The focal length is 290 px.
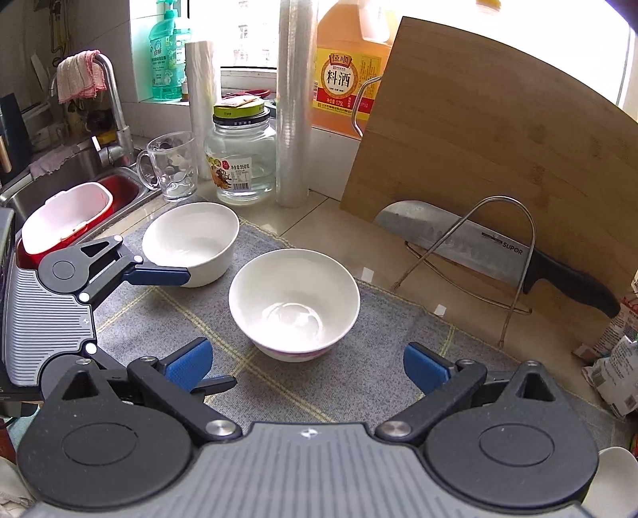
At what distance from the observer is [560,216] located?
0.205 meters

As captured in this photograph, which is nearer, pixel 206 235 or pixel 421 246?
pixel 421 246

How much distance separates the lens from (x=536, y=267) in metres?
0.218

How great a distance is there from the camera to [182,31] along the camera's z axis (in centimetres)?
46.2

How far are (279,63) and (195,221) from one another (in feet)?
0.710

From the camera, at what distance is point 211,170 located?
39.4 cm

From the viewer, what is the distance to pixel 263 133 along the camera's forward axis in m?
0.375

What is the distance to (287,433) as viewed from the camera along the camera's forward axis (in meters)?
0.052

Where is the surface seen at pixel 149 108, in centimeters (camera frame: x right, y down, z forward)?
(-39.3, -40.5, 58.0)

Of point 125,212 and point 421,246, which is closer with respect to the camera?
point 421,246

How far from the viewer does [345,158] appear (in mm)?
392

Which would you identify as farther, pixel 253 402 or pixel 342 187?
pixel 342 187

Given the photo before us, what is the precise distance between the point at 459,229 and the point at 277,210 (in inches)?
9.92

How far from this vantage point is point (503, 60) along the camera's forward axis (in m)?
0.188

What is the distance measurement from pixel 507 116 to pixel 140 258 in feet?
1.137

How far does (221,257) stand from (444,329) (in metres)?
0.238

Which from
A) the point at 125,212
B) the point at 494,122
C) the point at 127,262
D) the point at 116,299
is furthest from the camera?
the point at 125,212

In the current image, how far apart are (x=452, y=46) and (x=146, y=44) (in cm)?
70.2

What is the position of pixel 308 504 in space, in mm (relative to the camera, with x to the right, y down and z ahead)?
(0, 35, 35)

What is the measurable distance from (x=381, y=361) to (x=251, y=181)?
0.294 m

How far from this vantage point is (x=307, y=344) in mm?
259

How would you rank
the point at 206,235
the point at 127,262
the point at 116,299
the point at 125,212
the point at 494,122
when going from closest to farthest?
the point at 127,262
the point at 494,122
the point at 116,299
the point at 206,235
the point at 125,212

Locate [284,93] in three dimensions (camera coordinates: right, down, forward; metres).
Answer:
(-0.029, -0.216, 0.311)
